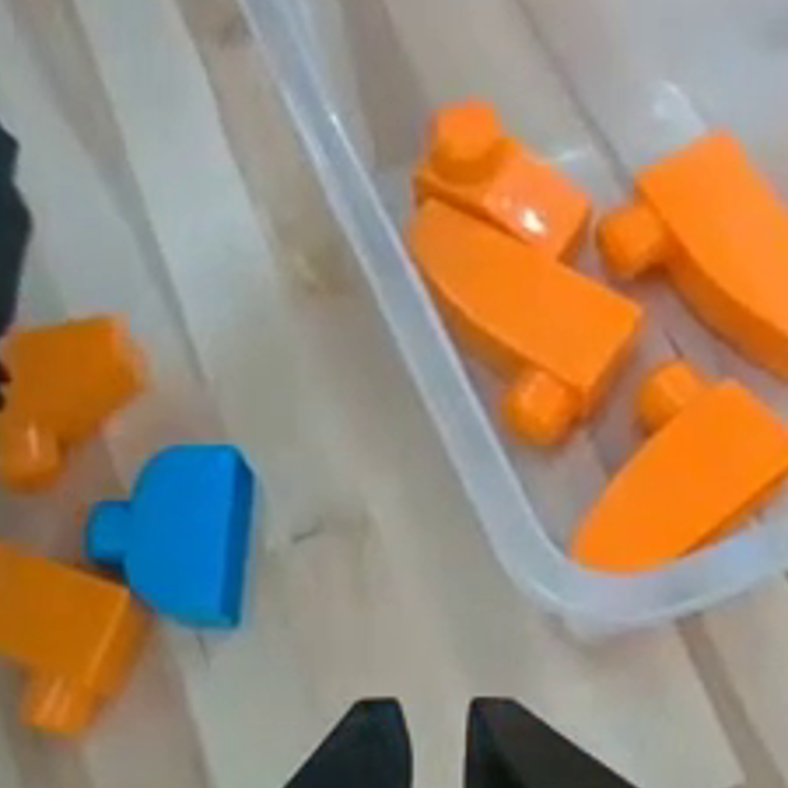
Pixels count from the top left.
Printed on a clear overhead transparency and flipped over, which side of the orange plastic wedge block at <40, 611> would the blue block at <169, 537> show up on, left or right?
Left
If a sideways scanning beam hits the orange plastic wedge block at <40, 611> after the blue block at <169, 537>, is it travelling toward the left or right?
Left
